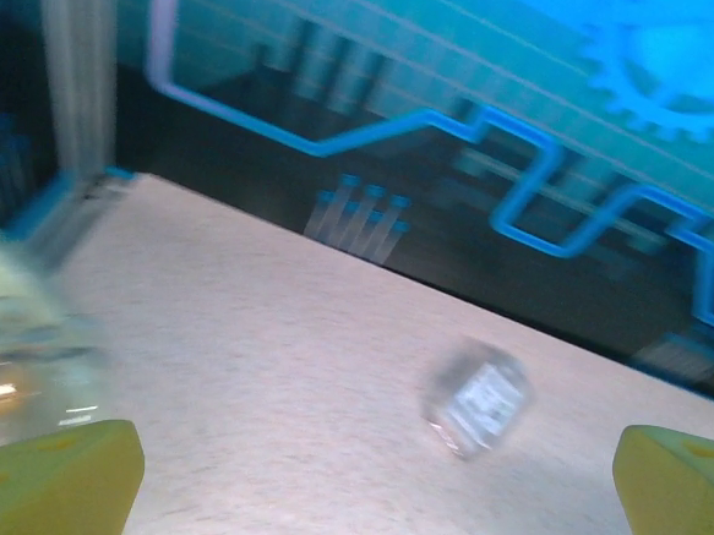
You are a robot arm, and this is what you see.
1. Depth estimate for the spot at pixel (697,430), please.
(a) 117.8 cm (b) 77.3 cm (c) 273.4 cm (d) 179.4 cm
b
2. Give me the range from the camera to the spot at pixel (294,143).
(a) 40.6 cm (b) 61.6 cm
b
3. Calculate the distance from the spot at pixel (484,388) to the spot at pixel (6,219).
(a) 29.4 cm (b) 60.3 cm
b
